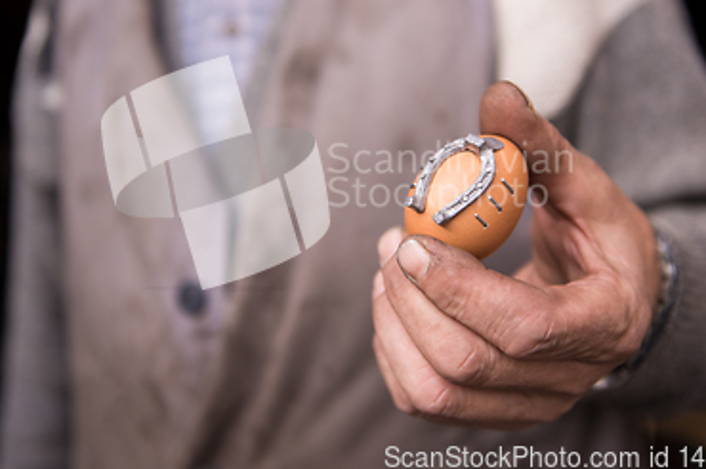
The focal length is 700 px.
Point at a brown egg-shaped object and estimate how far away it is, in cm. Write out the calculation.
Position in the image: (470, 195)
Edge pixels: (411, 233), (521, 151)
Apparent size = √((521 − 411)² + (233 − 151)²) = 137 px
Physical size ≈ 5.2 cm
Distance from the camera = focal length × physical size / apparent size = 700 × 5.2 / 137 = 26.6 cm
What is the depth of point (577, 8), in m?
0.363
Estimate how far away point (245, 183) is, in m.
0.386
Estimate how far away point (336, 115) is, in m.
0.389
